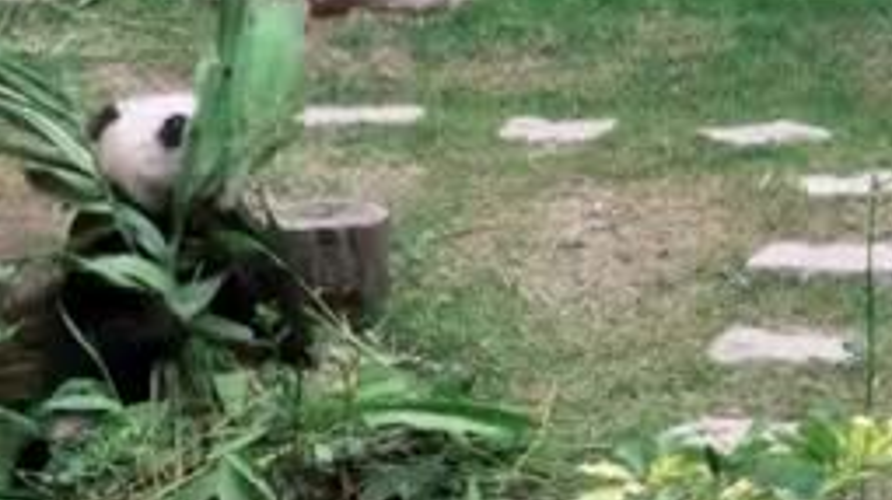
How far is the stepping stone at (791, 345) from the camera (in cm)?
584.4
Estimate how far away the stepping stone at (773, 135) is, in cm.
749.6
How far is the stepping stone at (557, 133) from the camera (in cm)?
775.8
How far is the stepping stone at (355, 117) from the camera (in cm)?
804.7
